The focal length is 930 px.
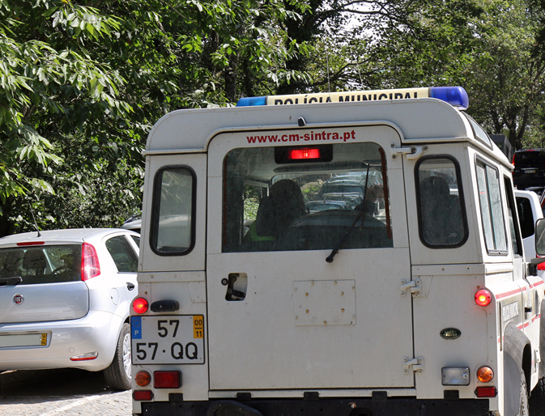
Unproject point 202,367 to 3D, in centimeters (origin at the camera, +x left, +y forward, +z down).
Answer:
(38, 504, 87)

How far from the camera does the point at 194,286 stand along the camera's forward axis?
5.07 m

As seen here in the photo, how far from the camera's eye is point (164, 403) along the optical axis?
5.09 metres

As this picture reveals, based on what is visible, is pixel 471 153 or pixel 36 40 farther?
pixel 36 40

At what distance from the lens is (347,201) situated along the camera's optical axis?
5.00 m

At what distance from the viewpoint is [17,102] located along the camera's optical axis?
10.2 meters

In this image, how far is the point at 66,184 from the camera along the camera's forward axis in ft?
51.0

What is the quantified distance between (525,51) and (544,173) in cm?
752

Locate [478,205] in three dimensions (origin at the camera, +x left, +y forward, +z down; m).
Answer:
(-1.09, 4.84, -0.02)

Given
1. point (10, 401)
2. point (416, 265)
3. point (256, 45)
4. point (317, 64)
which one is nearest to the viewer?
point (416, 265)

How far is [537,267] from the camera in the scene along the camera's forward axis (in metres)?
7.38

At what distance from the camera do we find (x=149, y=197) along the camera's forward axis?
17.3 feet

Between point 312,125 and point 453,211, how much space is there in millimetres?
893

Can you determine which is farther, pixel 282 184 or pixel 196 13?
pixel 196 13

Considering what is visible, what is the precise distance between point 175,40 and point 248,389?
1361 cm

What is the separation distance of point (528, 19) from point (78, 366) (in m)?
52.6

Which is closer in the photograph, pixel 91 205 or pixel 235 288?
pixel 235 288

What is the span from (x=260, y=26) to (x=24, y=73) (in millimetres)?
8516

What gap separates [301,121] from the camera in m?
5.01

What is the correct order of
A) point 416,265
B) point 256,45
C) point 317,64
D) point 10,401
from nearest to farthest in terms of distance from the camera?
point 416,265 < point 10,401 < point 256,45 < point 317,64

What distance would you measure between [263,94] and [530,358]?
62.1 ft

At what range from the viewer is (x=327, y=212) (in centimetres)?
504

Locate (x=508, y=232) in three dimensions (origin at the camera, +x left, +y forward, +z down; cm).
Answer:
(-155, 599, 16)
